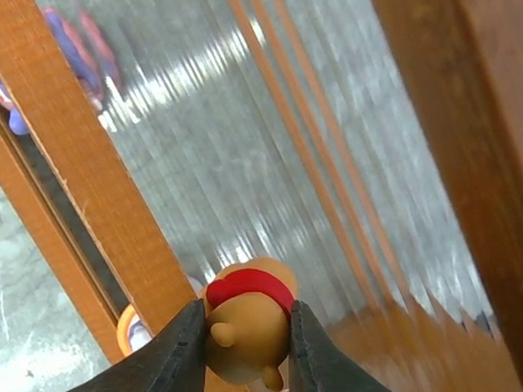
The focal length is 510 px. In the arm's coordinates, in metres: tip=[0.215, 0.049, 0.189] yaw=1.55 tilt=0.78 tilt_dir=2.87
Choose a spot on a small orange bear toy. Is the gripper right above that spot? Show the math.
Small orange bear toy: pixel (251, 295)
Spot straight below the gripper: (248, 316)
Gap right in the image ≈ 0.000 m
Gap up in the image ≈ 0.008 m
Image right, in the arm's axes = (cos(yaw), sin(yaw)) = (cos(1.55), sin(1.55)) = (0.021, 1.000)
Image up, in the arm's axes = (-sin(yaw), cos(yaw)) = (-1.000, 0.021)
Move = gap right × image right + gap up × image up = 0.000 × (0.021, 1.000) + 0.008 × (-1.000, 0.021) = (-0.008, 0.000) m
Target = tip + move = (0.215, 0.049) + (-0.008, 0.000) = (0.207, 0.049) m
Length of the move = √((-0.008)² + 0.000²) = 0.008 m
Lined up (within 0.02 m)? 0.008 < 0.02, so yes
